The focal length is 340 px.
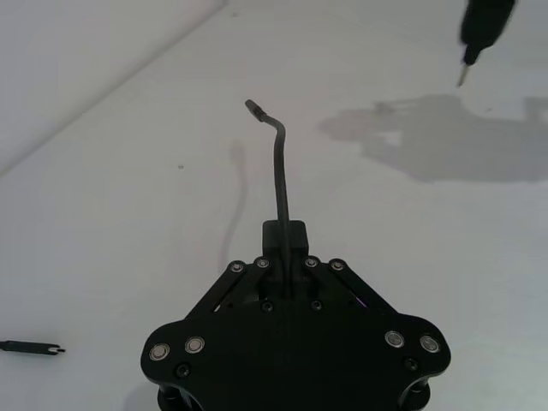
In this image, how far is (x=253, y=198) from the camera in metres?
0.273

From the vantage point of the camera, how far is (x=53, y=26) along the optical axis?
33.6 cm

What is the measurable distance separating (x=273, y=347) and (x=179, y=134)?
10.62 inches

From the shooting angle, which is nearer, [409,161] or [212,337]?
[212,337]

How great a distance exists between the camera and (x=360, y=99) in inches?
12.77

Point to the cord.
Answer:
[280,171]

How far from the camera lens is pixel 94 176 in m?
0.318

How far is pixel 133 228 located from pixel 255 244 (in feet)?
0.359

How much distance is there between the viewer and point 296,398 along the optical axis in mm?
84

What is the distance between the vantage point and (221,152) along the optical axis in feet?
1.002

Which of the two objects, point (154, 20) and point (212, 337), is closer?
point (212, 337)

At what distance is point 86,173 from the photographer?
1.058 feet

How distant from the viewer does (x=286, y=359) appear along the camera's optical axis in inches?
3.69

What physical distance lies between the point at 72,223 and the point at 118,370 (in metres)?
0.146

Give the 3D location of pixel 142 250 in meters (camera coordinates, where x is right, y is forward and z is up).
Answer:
(-0.105, 0.265, -0.039)

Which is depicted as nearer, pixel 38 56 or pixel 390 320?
pixel 390 320

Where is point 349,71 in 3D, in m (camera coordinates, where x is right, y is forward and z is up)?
(0.078, 0.352, 0.135)
